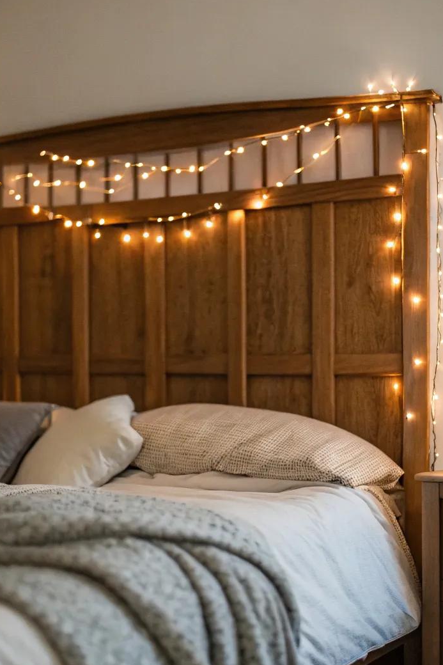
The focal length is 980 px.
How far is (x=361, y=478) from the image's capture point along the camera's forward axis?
108 inches

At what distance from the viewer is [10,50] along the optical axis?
12.8 ft

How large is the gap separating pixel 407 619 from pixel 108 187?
6.14ft

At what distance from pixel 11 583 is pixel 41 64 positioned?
8.95 ft

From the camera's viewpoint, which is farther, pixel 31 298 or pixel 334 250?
pixel 31 298

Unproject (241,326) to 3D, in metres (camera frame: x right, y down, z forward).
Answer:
(0.07, -0.02, 3.27)

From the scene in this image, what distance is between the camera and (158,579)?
5.41 feet

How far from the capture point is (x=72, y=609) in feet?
4.90

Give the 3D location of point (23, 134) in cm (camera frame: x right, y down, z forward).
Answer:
(-75, -75, 374)

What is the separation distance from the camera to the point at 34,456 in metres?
3.03

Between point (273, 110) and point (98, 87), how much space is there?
0.77m

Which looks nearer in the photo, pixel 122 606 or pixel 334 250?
pixel 122 606

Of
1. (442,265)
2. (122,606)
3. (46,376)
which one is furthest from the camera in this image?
(46,376)

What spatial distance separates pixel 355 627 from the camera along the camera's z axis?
234 cm

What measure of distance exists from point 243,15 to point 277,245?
824 millimetres

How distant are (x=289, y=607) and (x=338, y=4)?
2102 millimetres

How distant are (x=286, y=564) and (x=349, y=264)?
1235 mm

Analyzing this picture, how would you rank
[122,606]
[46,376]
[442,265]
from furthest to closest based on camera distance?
[46,376], [442,265], [122,606]

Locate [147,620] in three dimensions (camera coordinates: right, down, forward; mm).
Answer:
(-118, 460, 1548)

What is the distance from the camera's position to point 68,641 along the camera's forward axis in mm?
1423

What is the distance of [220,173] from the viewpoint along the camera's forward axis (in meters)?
3.40

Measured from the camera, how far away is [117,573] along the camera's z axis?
158cm
